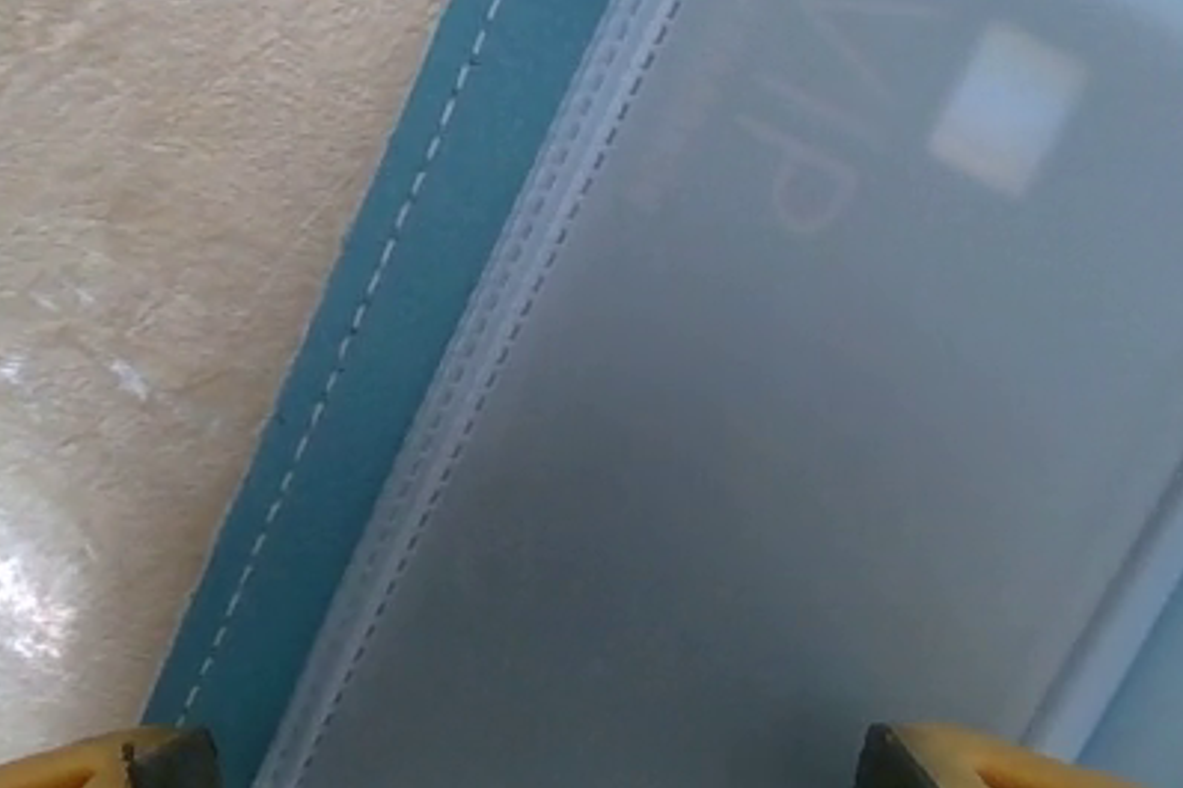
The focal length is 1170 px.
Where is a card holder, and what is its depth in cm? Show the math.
Location: (940, 224)
Endpoints: (486, 271), (1161, 609)
Apparent size = √((1161 - 486)² + (609 - 271)²) = 755 px
Actual size ≈ 6.7 cm
Depth = focal length · actual size / apparent size = 1170 · 6.7 / 755 = 10.4 cm
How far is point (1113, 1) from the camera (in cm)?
9.4
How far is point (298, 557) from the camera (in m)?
0.100
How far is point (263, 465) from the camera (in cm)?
9.9
